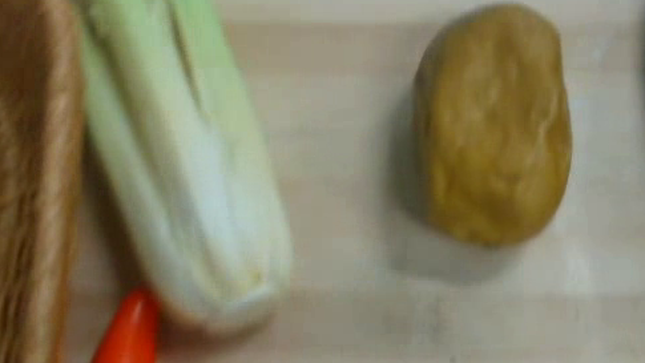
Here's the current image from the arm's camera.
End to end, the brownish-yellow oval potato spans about 9.5 cm.
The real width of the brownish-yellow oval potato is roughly 5.7 cm.
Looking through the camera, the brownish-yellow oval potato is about 30.4 cm away.
